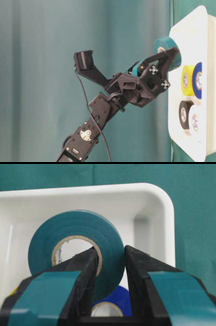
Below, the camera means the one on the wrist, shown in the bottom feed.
depth at the teal tape @ column 76, row 248 (m) = 0.26
deeper of the point at column 206, row 238 and the point at column 66, row 305 = point at column 206, row 238
the teal tape @ column 76, row 248 ↔ the point at column 215, row 272 distance (m) = 0.15
d(the point at column 162, row 223, the point at column 206, row 238) (m) = 0.06
